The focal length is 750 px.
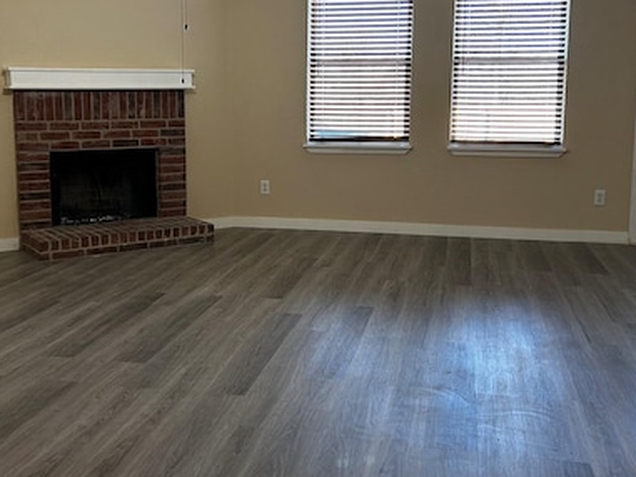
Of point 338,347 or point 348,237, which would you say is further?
point 348,237

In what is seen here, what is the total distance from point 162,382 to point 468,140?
3.93 m

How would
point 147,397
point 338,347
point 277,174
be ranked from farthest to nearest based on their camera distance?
point 277,174 > point 338,347 > point 147,397

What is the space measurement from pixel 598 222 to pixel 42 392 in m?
4.72

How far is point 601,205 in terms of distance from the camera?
6.19m

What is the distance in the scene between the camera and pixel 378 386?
3.18m

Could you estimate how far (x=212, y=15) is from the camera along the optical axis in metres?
6.28

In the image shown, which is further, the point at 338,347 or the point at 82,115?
the point at 82,115

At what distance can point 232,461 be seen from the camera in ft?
8.28

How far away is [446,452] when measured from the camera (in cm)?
263

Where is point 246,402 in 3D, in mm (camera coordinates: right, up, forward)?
(-286, -645, 2977)

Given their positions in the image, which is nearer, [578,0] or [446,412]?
[446,412]

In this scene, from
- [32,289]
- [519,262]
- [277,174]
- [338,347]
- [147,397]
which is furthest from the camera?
[277,174]

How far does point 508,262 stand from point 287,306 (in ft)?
6.44

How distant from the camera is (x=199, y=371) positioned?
3.29 m

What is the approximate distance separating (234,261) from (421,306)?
1.58 metres

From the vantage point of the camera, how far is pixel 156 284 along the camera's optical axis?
15.4ft

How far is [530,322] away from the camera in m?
4.10

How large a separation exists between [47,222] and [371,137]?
276 cm

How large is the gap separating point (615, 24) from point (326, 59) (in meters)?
2.27

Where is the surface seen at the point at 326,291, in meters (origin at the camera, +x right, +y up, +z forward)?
(0.05, -0.32, 4.65)

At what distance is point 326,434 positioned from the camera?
2733 millimetres

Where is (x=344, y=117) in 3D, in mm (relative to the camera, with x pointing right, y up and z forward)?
(226, 1043, 6443)
